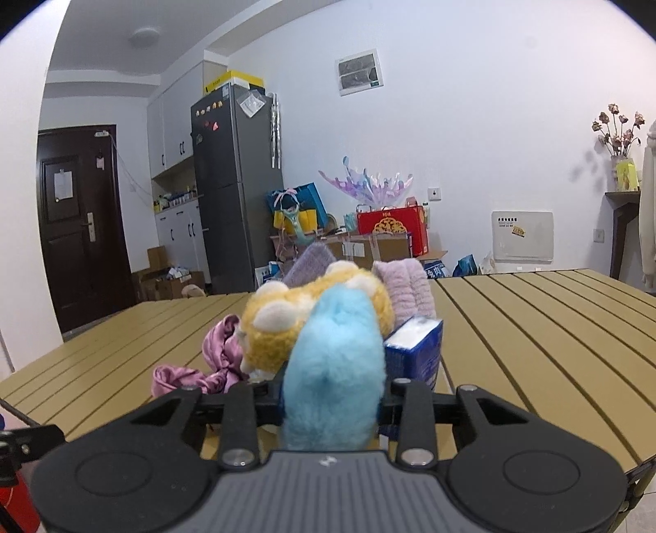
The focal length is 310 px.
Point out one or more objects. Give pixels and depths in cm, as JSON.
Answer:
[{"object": "blue carton", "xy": [414, 349], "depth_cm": 16.9}]

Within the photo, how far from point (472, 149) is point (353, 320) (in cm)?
210.5

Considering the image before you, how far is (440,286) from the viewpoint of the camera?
0.565 m

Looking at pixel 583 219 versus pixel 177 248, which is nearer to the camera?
pixel 583 219

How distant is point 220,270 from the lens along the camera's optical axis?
2384 mm

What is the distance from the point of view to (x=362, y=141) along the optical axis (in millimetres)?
2066

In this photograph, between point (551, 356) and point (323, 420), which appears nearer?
point (323, 420)

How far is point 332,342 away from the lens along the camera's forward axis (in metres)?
0.098

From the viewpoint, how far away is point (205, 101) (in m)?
1.965

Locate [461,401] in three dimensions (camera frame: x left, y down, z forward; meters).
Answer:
(-0.040, 0.032, 0.083)

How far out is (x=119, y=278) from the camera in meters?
2.813

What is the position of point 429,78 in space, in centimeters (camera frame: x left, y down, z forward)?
(-70.1, -153.2, 166.9)

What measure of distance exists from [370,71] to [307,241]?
142.2cm

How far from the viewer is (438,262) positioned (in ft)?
6.600

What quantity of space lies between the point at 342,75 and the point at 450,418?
2.572 metres

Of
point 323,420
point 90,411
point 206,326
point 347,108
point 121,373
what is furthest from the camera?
point 347,108

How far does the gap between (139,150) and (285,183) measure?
6.812ft

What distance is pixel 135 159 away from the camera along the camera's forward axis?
9.206 feet
